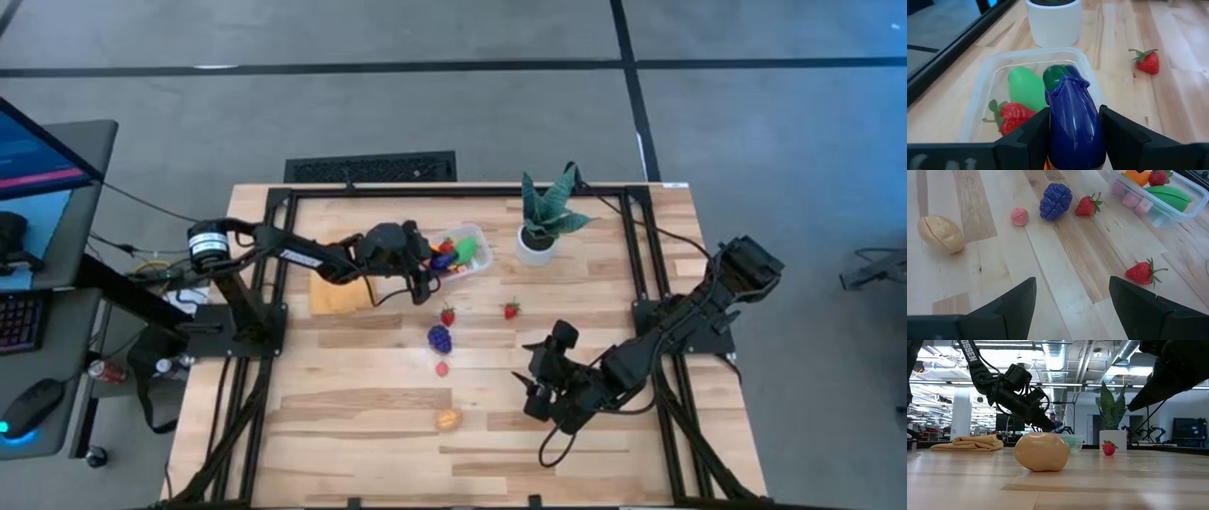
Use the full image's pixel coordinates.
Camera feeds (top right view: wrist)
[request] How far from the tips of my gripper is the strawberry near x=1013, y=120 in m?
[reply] 0.050 m
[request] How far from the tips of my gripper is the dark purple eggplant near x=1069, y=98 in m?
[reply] 0.026 m
